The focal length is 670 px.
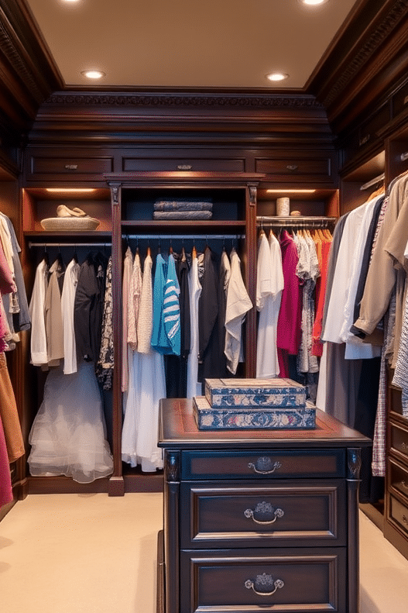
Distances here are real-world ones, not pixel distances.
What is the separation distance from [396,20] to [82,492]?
3.47 meters

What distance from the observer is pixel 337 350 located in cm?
408

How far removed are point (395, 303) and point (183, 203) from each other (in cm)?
193

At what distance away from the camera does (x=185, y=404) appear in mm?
3025

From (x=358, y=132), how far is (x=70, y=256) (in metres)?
2.20

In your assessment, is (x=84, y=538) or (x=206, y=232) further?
(x=206, y=232)

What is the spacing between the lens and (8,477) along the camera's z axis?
3209 millimetres

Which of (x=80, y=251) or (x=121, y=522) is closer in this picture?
(x=121, y=522)

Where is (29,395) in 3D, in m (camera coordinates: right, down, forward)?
(-1.21, 0.62, 4.67)

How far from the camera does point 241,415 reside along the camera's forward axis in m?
2.46

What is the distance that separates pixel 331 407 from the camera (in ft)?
13.6

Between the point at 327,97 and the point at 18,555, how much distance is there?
131 inches

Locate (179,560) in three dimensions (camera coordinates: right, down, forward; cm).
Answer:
(-8, 86, 230)

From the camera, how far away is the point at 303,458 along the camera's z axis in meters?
2.32

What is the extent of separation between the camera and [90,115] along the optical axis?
4.52 meters

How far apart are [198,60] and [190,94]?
58 cm

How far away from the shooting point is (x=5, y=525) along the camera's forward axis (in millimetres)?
3920

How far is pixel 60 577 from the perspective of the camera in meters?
3.11

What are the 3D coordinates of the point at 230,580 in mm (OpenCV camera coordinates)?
(90, 933, 2316)

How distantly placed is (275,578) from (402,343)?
0.98m

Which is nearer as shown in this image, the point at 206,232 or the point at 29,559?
the point at 29,559
